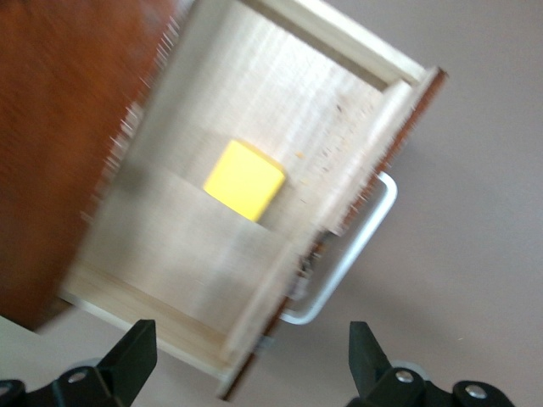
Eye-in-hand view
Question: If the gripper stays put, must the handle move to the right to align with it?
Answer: No.

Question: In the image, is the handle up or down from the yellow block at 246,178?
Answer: Down.

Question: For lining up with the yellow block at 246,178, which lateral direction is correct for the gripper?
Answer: Left.

